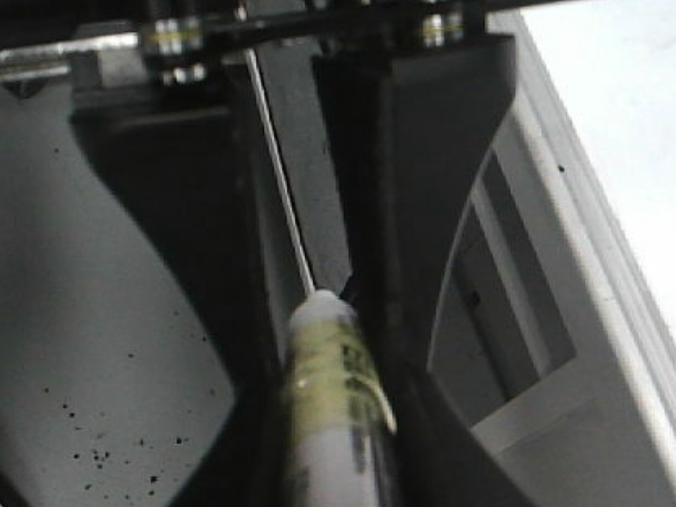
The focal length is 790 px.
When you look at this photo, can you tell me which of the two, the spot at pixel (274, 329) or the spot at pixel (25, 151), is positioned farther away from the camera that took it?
spot at pixel (25, 151)

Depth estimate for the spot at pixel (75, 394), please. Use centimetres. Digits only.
109.0

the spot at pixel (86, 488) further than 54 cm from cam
yes

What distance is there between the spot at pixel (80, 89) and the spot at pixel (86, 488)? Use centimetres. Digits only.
101.9

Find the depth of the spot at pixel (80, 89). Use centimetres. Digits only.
10.8

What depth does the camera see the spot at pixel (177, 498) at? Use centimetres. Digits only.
8.3

